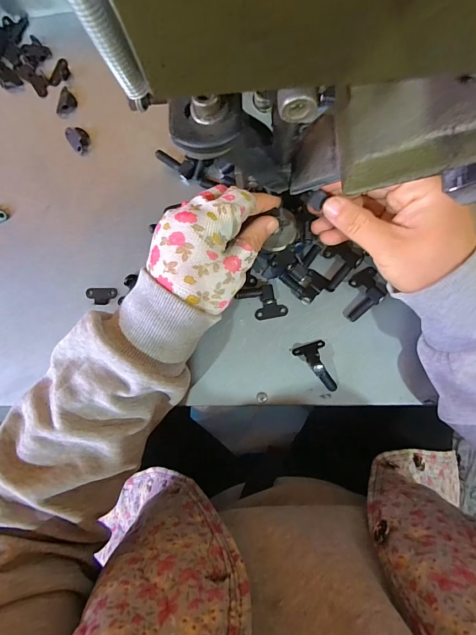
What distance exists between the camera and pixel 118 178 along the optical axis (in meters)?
0.331

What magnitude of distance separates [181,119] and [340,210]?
153 millimetres

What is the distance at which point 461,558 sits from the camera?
0.227 metres

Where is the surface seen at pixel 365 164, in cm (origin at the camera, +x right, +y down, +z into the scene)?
(5.2, -6.2, 14.2)

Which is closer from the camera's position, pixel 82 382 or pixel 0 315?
pixel 82 382

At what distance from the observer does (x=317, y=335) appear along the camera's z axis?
12.28 inches

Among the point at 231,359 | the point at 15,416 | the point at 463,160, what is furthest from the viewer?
the point at 231,359

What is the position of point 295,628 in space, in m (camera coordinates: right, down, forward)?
(0.036, 0.194, 0.218)

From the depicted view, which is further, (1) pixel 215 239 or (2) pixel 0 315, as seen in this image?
(2) pixel 0 315

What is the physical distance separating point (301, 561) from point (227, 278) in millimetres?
206

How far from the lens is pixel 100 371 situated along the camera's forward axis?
0.241 m

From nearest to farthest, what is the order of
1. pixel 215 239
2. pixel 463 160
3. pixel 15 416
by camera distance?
pixel 463 160 < pixel 215 239 < pixel 15 416

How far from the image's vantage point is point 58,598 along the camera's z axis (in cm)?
22.3

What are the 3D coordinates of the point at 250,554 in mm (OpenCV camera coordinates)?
(10, 184, 271)

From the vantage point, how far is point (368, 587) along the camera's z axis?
0.696ft

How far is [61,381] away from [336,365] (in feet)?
0.723

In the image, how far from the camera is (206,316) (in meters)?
0.246

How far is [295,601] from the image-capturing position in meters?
0.228

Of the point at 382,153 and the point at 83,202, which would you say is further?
the point at 83,202

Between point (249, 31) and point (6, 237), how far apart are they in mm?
355

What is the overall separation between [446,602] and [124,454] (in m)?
0.220

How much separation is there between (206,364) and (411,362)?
0.591 feet

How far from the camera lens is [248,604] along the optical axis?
22.0 centimetres
